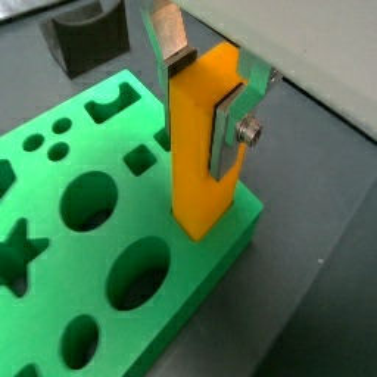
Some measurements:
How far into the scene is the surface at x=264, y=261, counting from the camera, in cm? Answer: 24.0cm.
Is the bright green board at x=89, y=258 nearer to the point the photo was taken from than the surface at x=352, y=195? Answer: Yes.
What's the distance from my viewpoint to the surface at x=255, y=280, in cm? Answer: 23.1cm.
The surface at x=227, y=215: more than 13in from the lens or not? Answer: No.
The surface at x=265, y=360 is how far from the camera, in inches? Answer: 7.7in.
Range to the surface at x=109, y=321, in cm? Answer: 16.3cm.
